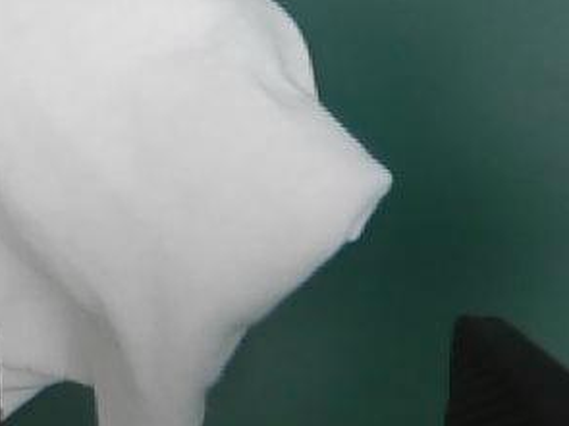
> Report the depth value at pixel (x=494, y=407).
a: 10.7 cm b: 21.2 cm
a
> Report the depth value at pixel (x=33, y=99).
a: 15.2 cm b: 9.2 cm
a
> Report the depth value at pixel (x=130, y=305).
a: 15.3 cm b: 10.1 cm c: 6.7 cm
a
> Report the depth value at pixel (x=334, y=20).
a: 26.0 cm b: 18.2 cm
b
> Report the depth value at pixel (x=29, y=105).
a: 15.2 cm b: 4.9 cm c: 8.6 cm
a
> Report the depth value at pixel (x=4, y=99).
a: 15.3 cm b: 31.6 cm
a
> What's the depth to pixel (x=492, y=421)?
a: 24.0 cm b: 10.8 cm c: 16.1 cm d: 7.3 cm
b
